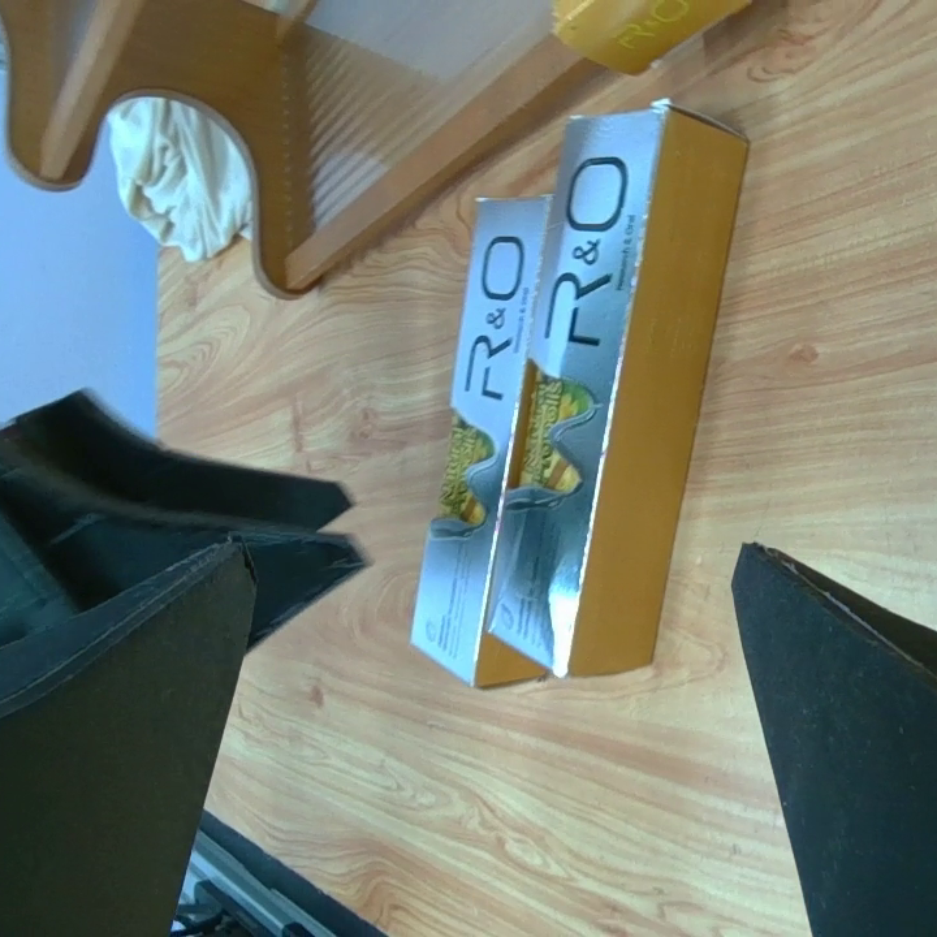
Prompt: Looking at this picture, how long is the carton seen at 651,160?
(A) 18.5 centimeters
(B) 5.6 centimeters
(C) 8.3 centimeters
(D) 12.4 centimeters
Response: (A) 18.5 centimeters

Prompt: How wide must the gripper open to fit around the carton seen at 651,160?
(A) 5.7 centimeters
(B) 4.1 centimeters
Response: (A) 5.7 centimeters

Prompt: Is the carton seen at 651,160 farther from the camera than the beige cloth seen at 182,171, or is it the other way around?
(A) the beige cloth
(B) the carton
Response: (A) the beige cloth

